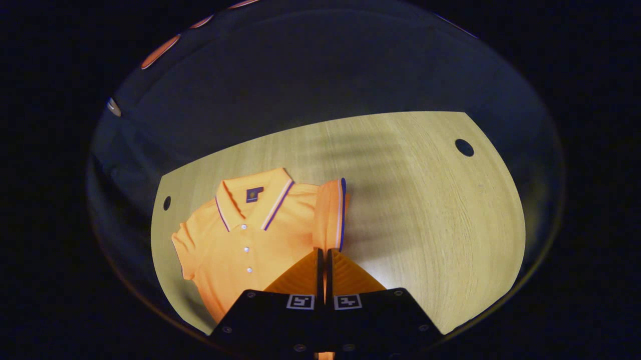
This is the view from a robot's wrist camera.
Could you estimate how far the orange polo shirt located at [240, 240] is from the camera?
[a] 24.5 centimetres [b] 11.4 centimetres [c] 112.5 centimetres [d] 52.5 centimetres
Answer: a
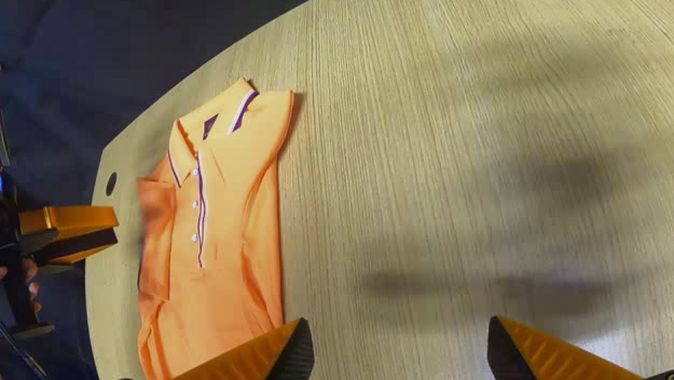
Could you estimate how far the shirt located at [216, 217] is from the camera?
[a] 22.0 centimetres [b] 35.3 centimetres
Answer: b
